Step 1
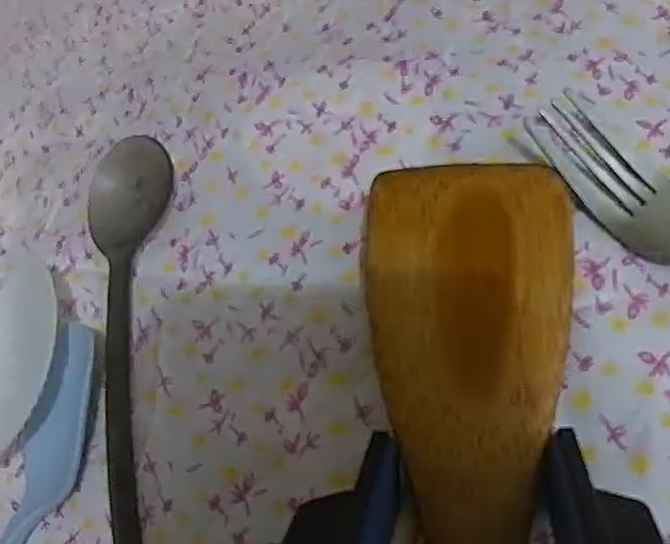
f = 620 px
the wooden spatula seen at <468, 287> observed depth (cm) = 13
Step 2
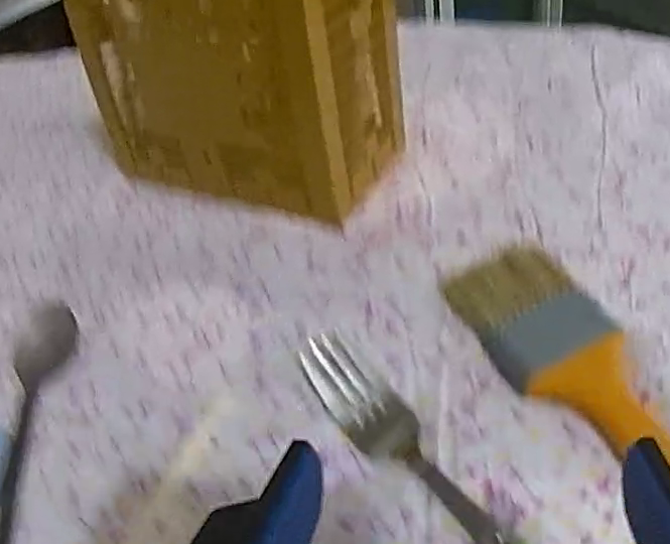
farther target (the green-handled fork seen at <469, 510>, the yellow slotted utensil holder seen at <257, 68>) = yellow slotted utensil holder
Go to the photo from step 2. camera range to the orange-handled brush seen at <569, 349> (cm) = 20
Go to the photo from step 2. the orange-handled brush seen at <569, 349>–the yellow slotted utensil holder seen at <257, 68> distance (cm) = 16
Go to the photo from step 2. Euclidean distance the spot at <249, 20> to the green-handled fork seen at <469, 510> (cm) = 19
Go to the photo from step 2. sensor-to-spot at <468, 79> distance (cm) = 36
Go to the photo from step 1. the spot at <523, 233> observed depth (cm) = 13
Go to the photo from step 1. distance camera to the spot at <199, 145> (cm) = 20
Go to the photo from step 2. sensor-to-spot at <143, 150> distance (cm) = 32
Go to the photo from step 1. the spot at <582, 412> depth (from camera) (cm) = 12
